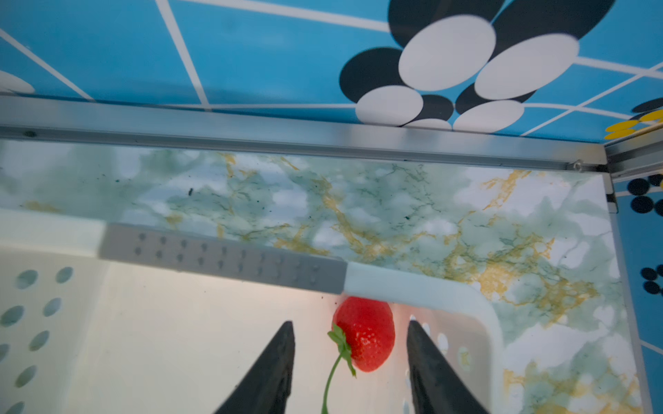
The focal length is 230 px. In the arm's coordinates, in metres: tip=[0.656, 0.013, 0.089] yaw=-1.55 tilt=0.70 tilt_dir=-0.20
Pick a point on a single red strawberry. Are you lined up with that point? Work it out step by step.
Single red strawberry: at (366, 333)
Where the gripper would land if it went straight down: (327, 304)
Gap right in the image ≈ 0.018 m
Gap up in the image ≈ -0.008 m
Image right, in the arm's axes = (cos(yaw), sin(yaw)) = (cos(-1.55), sin(-1.55)) = (0.021, -1.000)
Image up, in the arm's axes = (-sin(yaw), cos(yaw)) = (1.000, 0.021)
Move = gap right × image right + gap up × image up = 0.018 × (0.021, -1.000) + (-0.008) × (1.000, 0.021) = (-0.008, -0.018) m
Goal = tip + move = (0.656, 0.013) + (-0.008, -0.018) = (0.648, -0.005) m
Distance to move = √((-0.008)² + (-0.018)²) = 0.01970 m
Lined up (within 0.02 m)? 0.01970 < 0.02, so yes
